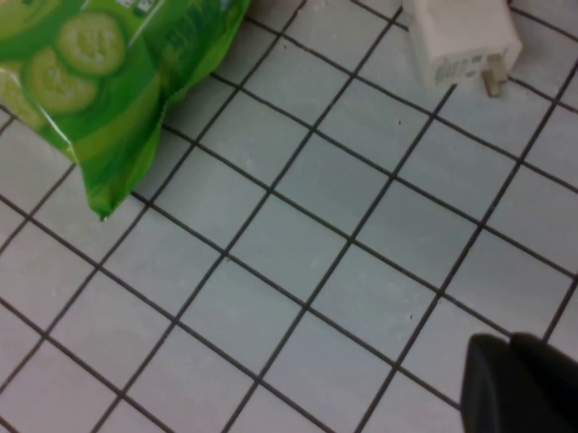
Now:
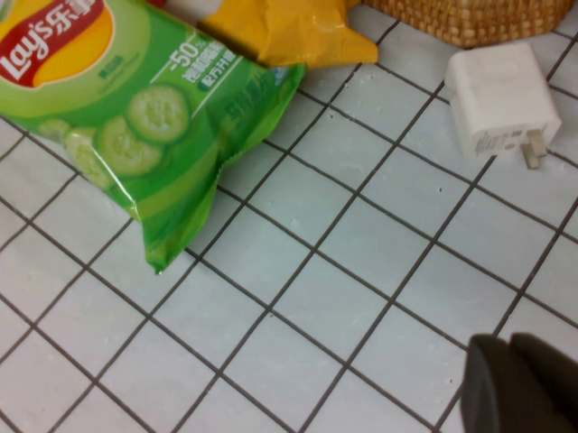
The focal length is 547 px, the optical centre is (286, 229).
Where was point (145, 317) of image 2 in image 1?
[95, 268]
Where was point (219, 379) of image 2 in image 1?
[176, 327]
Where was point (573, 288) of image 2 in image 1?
[534, 218]
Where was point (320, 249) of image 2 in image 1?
[276, 189]
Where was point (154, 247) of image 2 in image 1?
[97, 192]
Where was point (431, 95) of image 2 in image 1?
[389, 21]
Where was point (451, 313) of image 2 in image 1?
[411, 249]
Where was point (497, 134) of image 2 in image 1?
[456, 60]
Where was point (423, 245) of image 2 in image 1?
[382, 181]
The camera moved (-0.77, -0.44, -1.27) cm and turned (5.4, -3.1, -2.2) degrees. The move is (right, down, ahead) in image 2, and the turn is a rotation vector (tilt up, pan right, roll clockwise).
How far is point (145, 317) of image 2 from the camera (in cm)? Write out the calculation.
In image 1: (95, 268)
Lens distortion: small
Without the rotation = (95, 268) rotated by (-5.4, 3.1, 2.2) degrees = (123, 312)
Disparity in x = 123 - 145 = -22 px
Pixels from centre = 123 - 286 = -163 px
Depth = (focal length · move right - pixels from centre · move ahead) / disparity = (547 · (-0.77) - (-163) · (-1.27)) / (-22) = (-421.19 - 207.01) / (-22) = -628.2 / (-22) = 28.6 cm
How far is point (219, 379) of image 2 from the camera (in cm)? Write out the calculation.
In image 1: (176, 327)
Lens distortion: small
Without the rotation = (176, 327) rotated by (-5.4, 3.1, 2.2) degrees = (200, 376)
Disparity in x = 200 - 219 = -19 px
Pixels from centre = 200 - 286 = -86 px
Depth = (focal length · move right - pixels from centre · move ahead) / disparity = (547 · (-0.77) - (-86) · (-1.27)) / (-19) = (-421.19 - 109.22) / (-19) = -530.41 / (-19) = 27.9 cm
